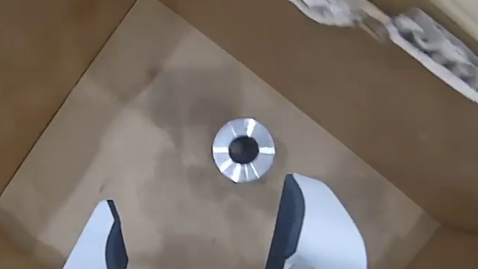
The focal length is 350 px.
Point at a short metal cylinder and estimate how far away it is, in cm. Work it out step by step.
Pixel: (241, 148)
Edges: (239, 118), (247, 181)
Span in the image = √((247 - 239)² + (181 - 118)²) = 64 px
Actual span ≈ 4.0 cm
Depth = focal length · actual span / span in the image = 350 · 4.0 / 64 = 21.9 cm
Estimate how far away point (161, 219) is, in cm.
27.5
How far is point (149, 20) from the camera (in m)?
0.264
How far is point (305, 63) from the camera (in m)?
0.188
